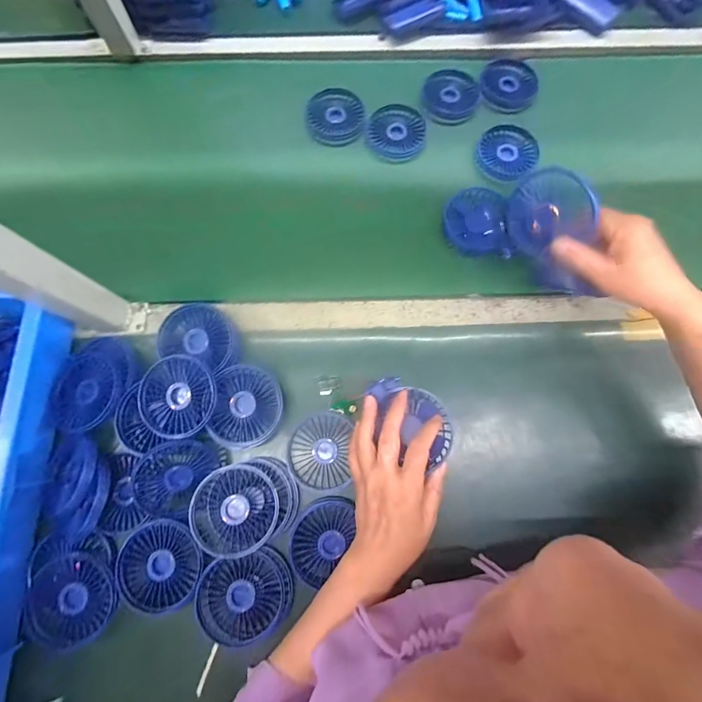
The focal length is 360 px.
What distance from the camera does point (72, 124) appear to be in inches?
18.90

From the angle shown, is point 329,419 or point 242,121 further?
point 242,121

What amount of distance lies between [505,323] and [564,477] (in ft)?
0.626

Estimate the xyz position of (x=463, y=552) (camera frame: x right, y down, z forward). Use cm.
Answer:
(12.1, 21.8, 39.2)

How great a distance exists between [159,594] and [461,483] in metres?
0.347

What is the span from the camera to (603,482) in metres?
0.414

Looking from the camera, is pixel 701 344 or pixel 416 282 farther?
pixel 416 282

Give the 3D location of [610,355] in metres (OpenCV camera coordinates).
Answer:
(0.313, 0.006, 0.440)

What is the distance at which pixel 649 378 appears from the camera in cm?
43.1

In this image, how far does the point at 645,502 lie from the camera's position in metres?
0.405

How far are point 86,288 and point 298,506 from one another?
1.063 feet

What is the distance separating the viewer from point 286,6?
1.820 ft

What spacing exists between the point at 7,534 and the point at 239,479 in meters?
0.218

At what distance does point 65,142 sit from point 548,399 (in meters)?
0.694

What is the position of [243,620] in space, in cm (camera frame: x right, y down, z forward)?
(-11.0, 27.4, 37.0)

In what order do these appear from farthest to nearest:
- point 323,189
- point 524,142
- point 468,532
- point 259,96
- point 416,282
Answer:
1. point 416,282
2. point 323,189
3. point 259,96
4. point 524,142
5. point 468,532

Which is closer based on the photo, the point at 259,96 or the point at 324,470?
the point at 324,470

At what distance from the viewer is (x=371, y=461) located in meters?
0.363

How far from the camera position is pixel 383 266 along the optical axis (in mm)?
770

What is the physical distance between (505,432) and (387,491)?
0.174 meters

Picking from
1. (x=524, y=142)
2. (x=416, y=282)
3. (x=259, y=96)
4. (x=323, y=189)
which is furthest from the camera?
(x=416, y=282)

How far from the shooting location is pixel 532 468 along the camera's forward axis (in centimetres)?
42.2

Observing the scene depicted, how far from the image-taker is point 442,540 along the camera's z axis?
15.47 inches
